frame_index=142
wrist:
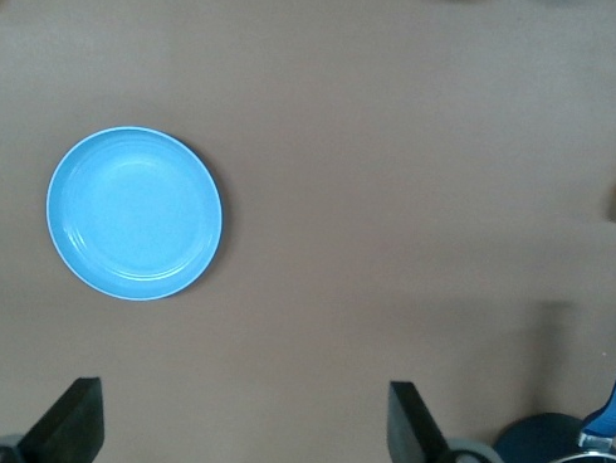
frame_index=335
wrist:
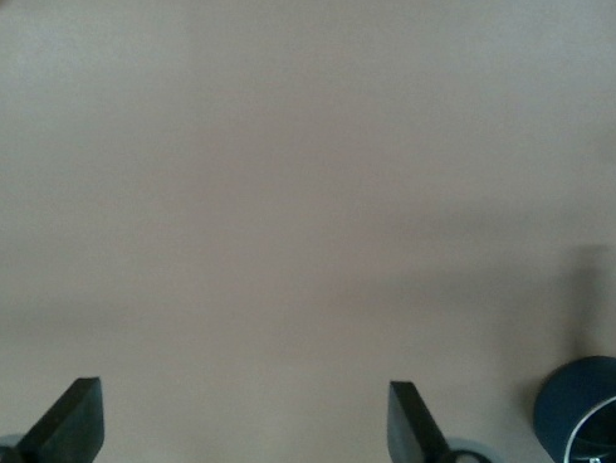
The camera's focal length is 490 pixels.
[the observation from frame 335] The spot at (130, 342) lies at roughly 59.7 centimeters from the camera.
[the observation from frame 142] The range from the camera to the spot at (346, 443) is 63.4 centimeters.
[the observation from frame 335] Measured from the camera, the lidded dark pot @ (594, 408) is 55.9 centimeters away.
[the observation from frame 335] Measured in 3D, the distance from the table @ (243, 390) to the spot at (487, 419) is 32.3 centimeters.
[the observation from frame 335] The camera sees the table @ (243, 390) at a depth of 62.4 centimeters.
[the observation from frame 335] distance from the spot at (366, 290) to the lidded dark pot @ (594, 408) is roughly 27.9 centimeters
